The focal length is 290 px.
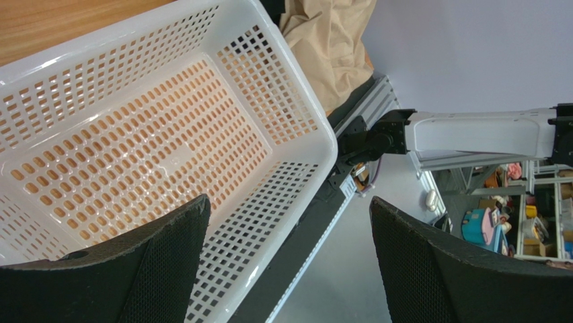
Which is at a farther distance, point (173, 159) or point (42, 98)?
point (173, 159)

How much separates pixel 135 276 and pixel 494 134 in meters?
0.491

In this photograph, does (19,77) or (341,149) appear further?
(341,149)

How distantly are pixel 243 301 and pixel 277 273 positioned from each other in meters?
0.068

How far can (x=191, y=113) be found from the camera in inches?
15.23

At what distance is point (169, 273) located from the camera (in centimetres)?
9.9

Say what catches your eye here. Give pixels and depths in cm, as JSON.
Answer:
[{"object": "basket", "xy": [296, 101], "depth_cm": 41.3}]

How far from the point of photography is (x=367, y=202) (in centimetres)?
66.1

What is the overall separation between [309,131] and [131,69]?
0.240 metres

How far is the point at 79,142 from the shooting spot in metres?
0.299

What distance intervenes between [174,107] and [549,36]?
28.10 inches

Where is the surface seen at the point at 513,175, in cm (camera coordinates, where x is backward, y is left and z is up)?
(-340.7, -263.7, -13.9)

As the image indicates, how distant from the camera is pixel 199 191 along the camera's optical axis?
0.385m

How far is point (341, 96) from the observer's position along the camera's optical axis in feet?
2.097

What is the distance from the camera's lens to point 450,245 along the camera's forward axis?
86mm

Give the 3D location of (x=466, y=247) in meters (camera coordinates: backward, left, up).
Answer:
(-0.084, -0.051, -0.024)

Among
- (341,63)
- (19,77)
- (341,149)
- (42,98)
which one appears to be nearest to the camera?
(19,77)

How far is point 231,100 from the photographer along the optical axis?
435 millimetres
